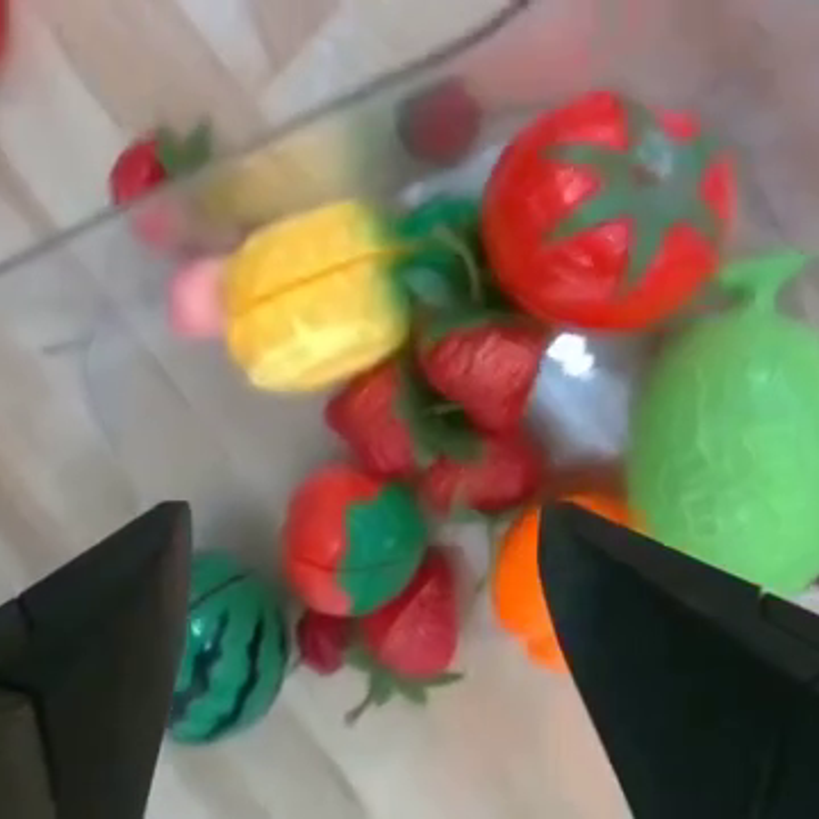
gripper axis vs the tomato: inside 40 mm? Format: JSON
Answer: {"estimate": false}
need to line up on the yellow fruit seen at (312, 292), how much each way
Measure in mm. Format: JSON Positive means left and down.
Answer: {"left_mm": 11, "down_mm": -15}
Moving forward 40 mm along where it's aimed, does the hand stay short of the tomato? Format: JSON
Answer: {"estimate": true}
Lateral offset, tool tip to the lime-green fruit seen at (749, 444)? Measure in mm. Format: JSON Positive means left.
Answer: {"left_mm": -84}
